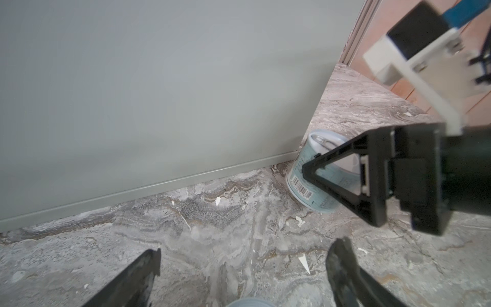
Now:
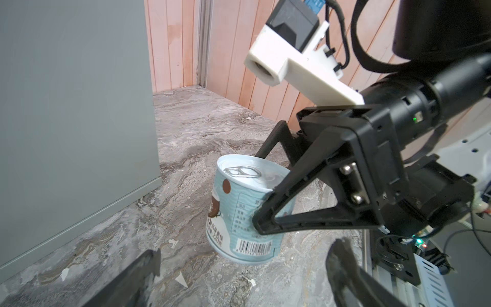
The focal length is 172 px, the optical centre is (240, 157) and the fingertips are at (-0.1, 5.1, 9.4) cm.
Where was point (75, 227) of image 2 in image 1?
[227, 169]
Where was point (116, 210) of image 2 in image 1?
[255, 167]
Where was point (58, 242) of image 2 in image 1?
[216, 175]
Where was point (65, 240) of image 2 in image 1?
[220, 176]
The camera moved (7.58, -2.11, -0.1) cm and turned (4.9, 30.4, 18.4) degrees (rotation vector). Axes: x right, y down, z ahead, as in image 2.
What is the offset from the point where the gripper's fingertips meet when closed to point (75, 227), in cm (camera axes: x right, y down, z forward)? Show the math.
Same point in image 1: (227, 169)
Lens distortion: small
Corrected for the turn = (227, 169) rotated by (-4.9, -30.4, -18.4) degrees = (131, 209)
Shift in x = 131 - 75 = 56 px
Pixels from centre = 131 - 240 = -109 px
Depth = (focal length * move right - pixels from centre * move ahead) / shift = (172 * 7.58 - (-109) * (-0.1)) / 56 = (1303.76 - 10.9) / 56 = 1292.86 / 56 = 23.1 cm
Right of the camera ~ -22.2 cm
Down from the camera ~ 8.7 cm
Offset = (right, down, depth) - fingertips = (-22.2, 8.7, 23.1) - (-0.1, 5.1, 9.4) = (-22.1, 3.6, 13.7) cm
Between the fingers? no
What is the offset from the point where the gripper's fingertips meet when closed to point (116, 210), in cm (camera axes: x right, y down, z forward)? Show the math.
Same point in image 1: (255, 167)
Lens distortion: small
Corrected for the turn = (255, 167) rotated by (-4.9, -30.4, -18.4) degrees = (165, 194)
Shift in x = 165 - 116 = 49 px
Pixels from centre = 165 - 240 = -75 px
Depth = (focal length * move right - pixels from centre * move ahead) / shift = (172 * 7.58 - (-75) * (-0.1)) / 49 = (1303.76 - 7.5) / 49 = 1296.26 / 49 = 26.5 cm
Right of the camera ~ -19.1 cm
Down from the camera ~ 7.6 cm
Offset = (right, down, depth) - fingertips = (-19.1, 7.6, 26.5) - (-0.1, 5.1, 9.4) = (-19.0, 2.5, 17.1) cm
Between the fingers? no
